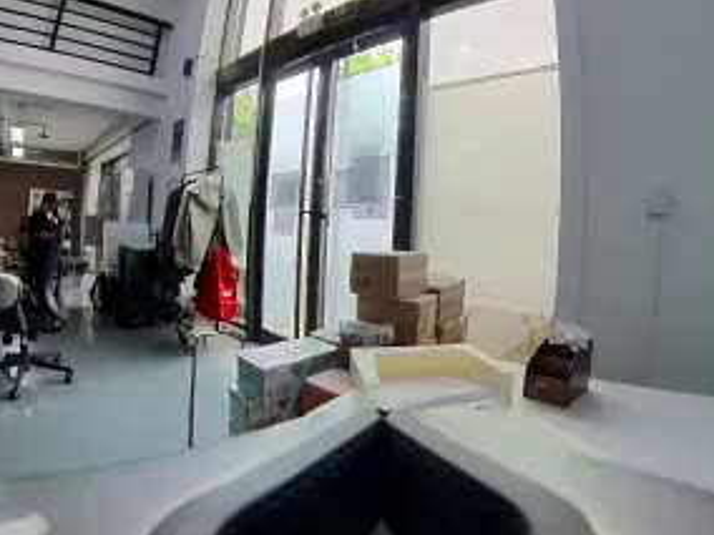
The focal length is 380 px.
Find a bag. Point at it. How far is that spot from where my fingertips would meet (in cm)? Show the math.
Where the fingertips would meet: at (358, 395), depth ≈ 10.7 cm
Bag: at (219, 277), depth ≈ 280.9 cm
Ahead = object depth - fingertip depth = 280.9 - 10.7 = 270.2 cm
Right of the fingertips ≈ -126.0 cm
Down from the fingertips ≈ 41.9 cm
Distance = √(ahead² + right² + down²) = √(270.2² + (-126.0)² + 41.9²) = 301.1 cm
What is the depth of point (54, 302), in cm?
182.7
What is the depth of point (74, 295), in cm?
403.9
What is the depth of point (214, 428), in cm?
170.2
